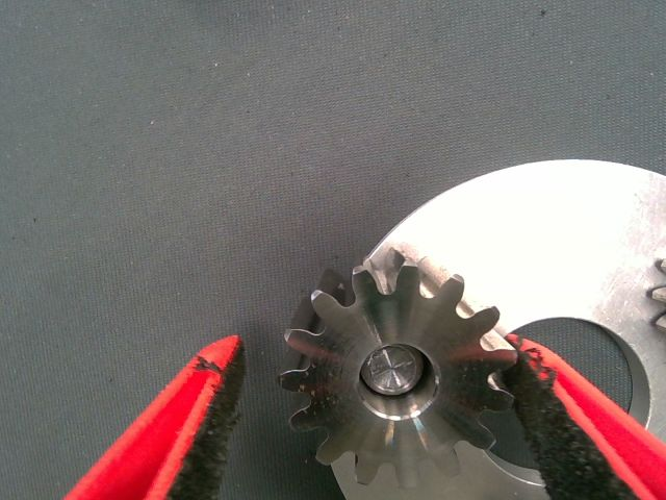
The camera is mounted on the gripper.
From the camera, how far is the point at <614, 222>?
=> around 10.2 centimeters
From the camera, how far is the point at <526, 206>?
=> around 10.3 centimeters
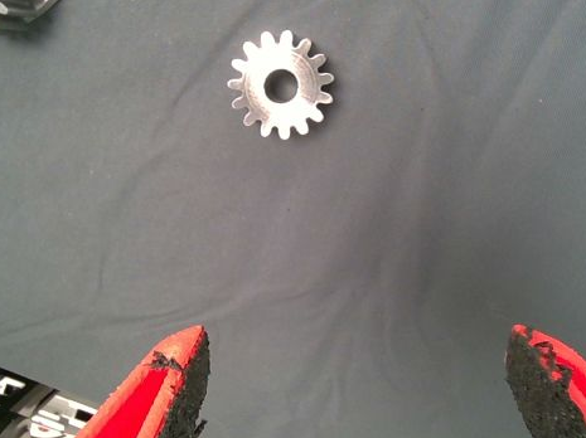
From the camera, how far is the point at <206, 173>?
=> around 27.1 centimeters
From the camera, how far is the point at <194, 344>?
=> around 8.6 centimeters
